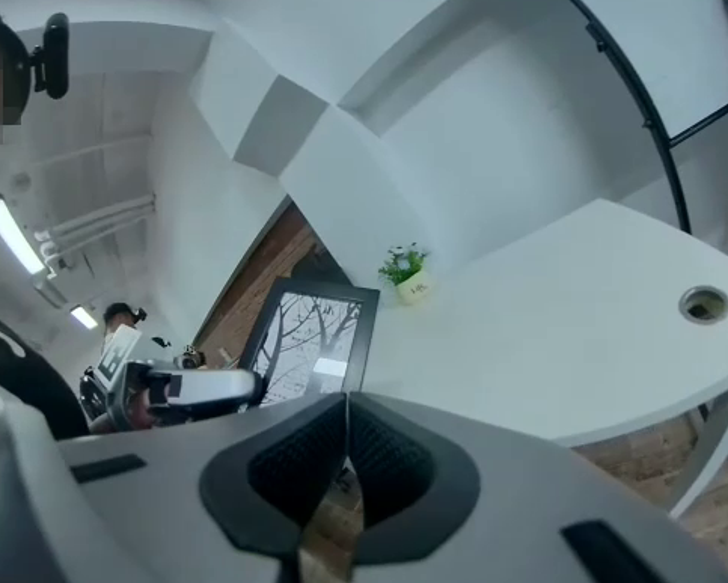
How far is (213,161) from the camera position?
1137mm

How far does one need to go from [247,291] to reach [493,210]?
6.102 feet

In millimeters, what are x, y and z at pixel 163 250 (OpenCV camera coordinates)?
(-2436, -491, 2199)

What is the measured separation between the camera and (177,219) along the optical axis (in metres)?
1.676

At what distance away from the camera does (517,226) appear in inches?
28.69

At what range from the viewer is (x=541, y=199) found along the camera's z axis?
0.647 m

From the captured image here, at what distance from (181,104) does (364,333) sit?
6.595 ft

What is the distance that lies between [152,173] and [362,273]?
95.71 inches

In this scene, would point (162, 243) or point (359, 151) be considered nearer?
point (359, 151)

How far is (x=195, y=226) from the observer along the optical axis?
1.559 metres

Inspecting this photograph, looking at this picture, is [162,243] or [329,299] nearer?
[329,299]

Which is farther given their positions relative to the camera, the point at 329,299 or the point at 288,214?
the point at 288,214

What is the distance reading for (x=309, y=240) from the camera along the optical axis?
4.134 feet

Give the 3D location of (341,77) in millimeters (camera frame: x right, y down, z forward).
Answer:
(-70, -736, 608)

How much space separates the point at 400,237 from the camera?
30.78 inches

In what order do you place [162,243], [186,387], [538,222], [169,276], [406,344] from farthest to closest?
[169,276] → [162,243] → [538,222] → [406,344] → [186,387]

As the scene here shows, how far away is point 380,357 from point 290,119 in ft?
2.772

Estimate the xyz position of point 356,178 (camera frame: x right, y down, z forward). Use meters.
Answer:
(-0.024, -0.397, 0.751)

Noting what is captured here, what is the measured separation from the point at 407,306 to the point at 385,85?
2.739 feet

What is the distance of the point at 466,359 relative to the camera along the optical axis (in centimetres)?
35.7

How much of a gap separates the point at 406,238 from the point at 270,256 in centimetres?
105.5

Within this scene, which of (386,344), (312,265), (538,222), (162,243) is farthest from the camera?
(162,243)

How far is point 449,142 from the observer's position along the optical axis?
705 mm
